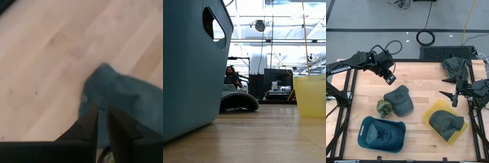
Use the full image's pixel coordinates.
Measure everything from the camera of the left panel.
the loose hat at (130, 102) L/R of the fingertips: right
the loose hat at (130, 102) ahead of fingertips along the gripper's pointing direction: 16.0 cm
